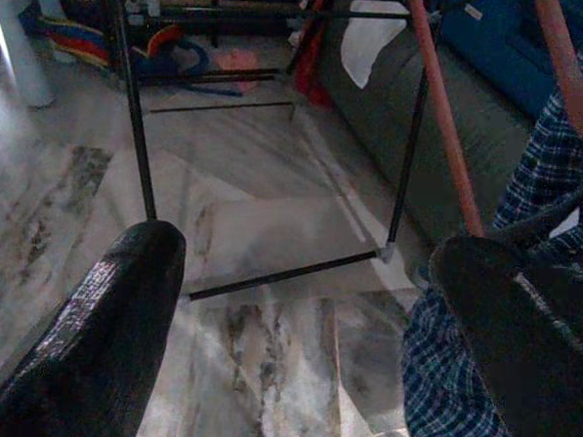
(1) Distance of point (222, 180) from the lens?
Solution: approximately 104.3 cm
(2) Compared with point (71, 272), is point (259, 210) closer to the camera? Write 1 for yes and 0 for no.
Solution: 0
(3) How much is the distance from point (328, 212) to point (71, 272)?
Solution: approximately 61.6 cm
